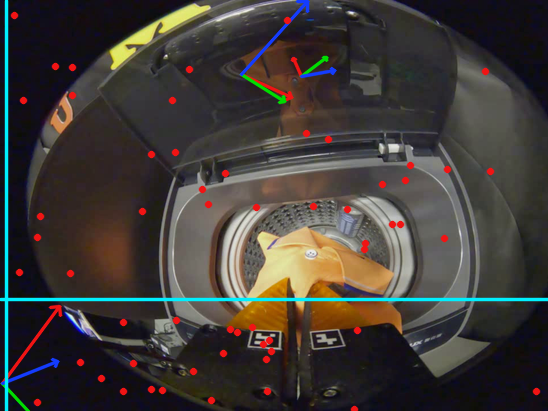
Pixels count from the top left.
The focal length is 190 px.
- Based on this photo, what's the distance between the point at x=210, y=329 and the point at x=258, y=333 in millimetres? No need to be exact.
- About 23mm.
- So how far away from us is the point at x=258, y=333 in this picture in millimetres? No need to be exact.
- Maybe 64mm.
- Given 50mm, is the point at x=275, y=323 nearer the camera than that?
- No.
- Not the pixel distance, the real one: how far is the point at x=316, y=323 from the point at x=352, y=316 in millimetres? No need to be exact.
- The distance is about 22mm.
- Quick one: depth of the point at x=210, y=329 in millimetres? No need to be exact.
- Roughly 65mm from the viewpoint.
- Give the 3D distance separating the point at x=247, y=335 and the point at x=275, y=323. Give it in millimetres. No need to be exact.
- The distance is about 23mm.
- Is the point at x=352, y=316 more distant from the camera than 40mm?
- Yes.
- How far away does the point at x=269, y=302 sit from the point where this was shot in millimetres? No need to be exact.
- It's 103mm away.
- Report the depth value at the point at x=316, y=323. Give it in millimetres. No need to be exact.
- I'd say 79mm.
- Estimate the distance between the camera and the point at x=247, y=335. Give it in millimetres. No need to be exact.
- I'd estimate 62mm.
